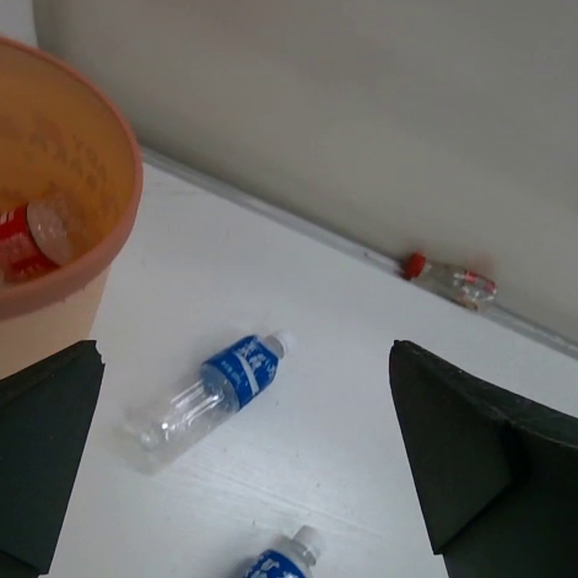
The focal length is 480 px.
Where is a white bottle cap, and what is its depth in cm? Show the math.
Location: (309, 536)
Edges: (299, 529), (323, 551)
Size in the image = sqrt((323 - 299)^2 + (551 - 529)^2) = 33 px
True size ≈ 3.0 cm
Depth = focal length * true size / size in the image = 480 * 3.0 / 33 = 43.6 cm
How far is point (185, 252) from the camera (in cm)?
63.7
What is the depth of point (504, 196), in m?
0.686
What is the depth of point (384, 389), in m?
0.647
